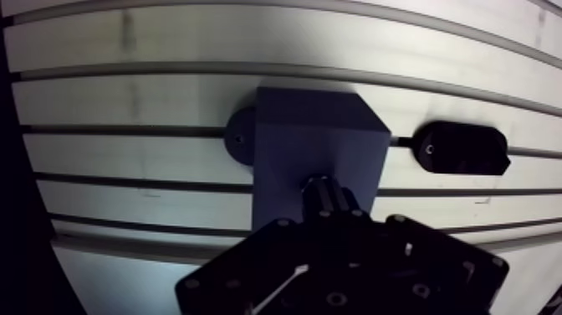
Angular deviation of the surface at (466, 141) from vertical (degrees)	26
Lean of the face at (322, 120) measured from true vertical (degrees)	1
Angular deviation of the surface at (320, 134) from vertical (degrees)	82
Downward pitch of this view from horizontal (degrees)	61
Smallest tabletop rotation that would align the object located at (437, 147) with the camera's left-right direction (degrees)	10
